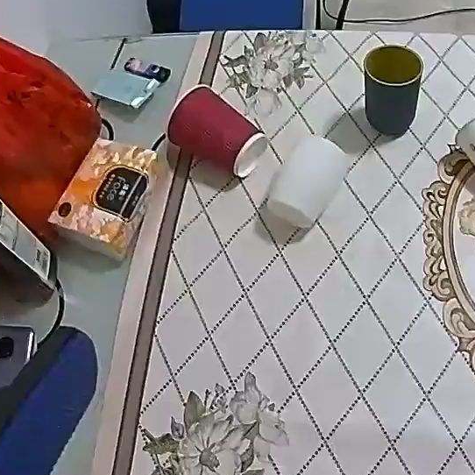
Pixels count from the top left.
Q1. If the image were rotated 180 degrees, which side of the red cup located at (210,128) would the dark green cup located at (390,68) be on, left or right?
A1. Left.

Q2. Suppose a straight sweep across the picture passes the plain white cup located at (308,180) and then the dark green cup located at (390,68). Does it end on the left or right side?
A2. Right.

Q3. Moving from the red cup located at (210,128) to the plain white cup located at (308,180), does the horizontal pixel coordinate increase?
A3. Yes.

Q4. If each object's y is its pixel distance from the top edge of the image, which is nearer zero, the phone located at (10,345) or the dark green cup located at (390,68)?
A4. The dark green cup.

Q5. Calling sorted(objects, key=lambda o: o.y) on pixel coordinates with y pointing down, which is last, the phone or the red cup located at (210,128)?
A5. The phone.

